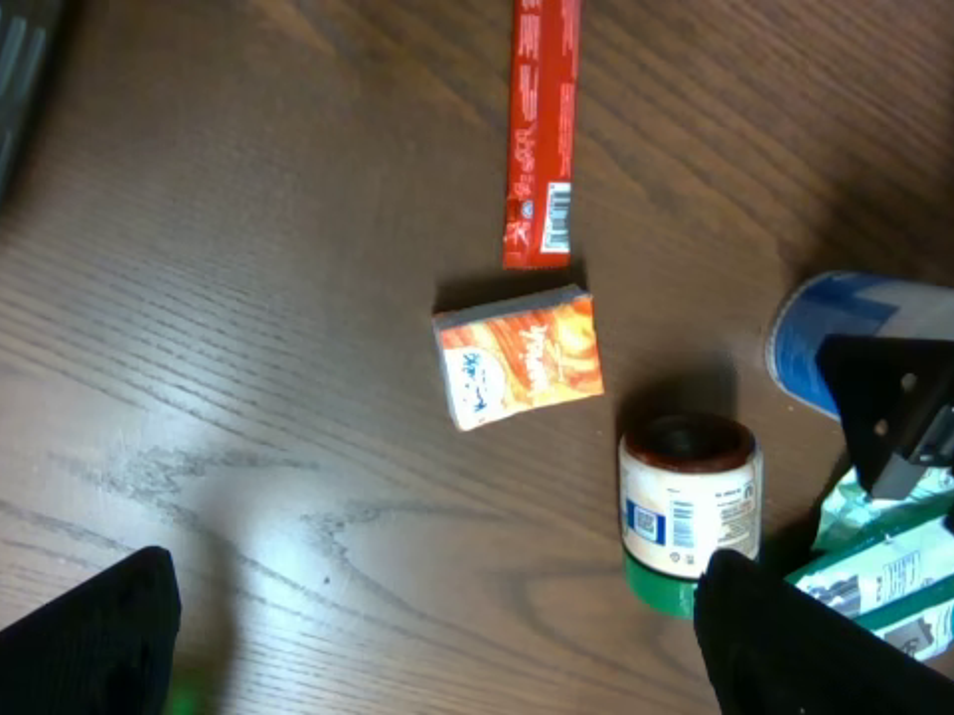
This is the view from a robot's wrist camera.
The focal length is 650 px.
To line up with the red stick pack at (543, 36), the gripper must shift right.
From the current fingertip position, the green lid is reached by moving 11.6 cm right, 17.4 cm down and 16.6 cm forward.
Only counting the approach direction, the orange packet is forward of the fingertip plane by 19.5 cm.
